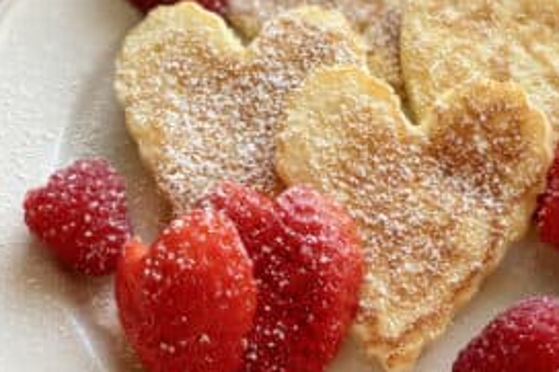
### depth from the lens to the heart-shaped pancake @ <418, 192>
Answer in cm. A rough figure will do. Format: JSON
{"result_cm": 50}

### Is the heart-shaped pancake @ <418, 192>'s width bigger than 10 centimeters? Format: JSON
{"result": false}

